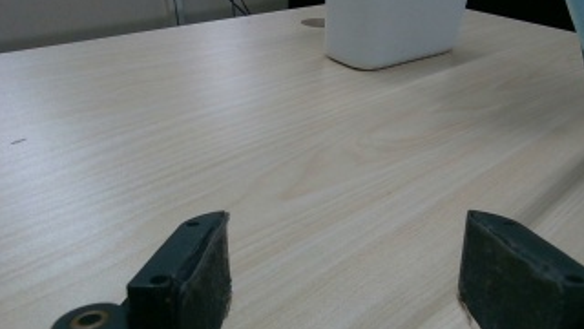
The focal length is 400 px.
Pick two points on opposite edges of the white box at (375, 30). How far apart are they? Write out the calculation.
True span ≈ 14.3 cm
Edges: (325, 30), (457, 30)
Apparent span = 457 - 325 = 132 px
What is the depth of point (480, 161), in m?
0.27
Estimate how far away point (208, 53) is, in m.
0.43
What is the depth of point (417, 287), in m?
0.17
